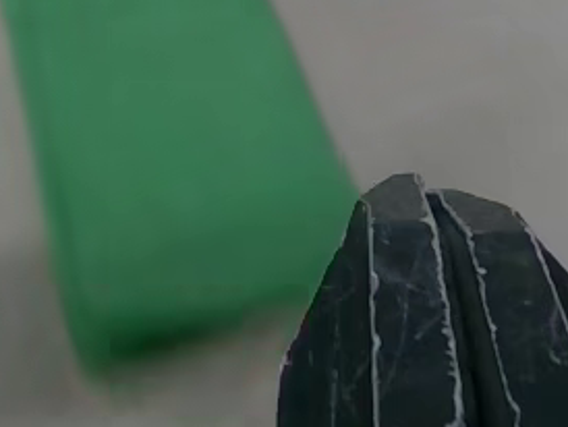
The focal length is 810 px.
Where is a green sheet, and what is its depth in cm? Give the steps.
Pixel: (193, 179)
Edge pixels: (15, 61), (271, 9)
Size in the image = √((271 − 15)² + (61 − 9)²) = 261 px
Physical size ≈ 3.7 cm
Distance = focal length × physical size ÷ size in the image = 810 × 3.7 ÷ 261 = 11.5 cm
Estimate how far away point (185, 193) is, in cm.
10.3
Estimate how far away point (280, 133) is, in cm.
11.0
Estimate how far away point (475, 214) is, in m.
0.081
